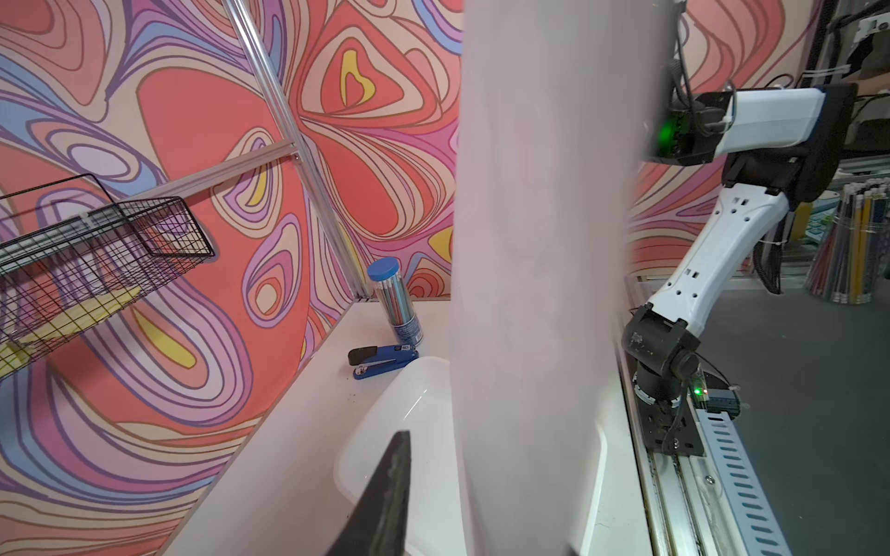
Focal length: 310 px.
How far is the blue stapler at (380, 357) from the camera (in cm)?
68.6
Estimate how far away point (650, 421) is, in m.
0.463
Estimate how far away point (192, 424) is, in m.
0.587
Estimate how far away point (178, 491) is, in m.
0.554
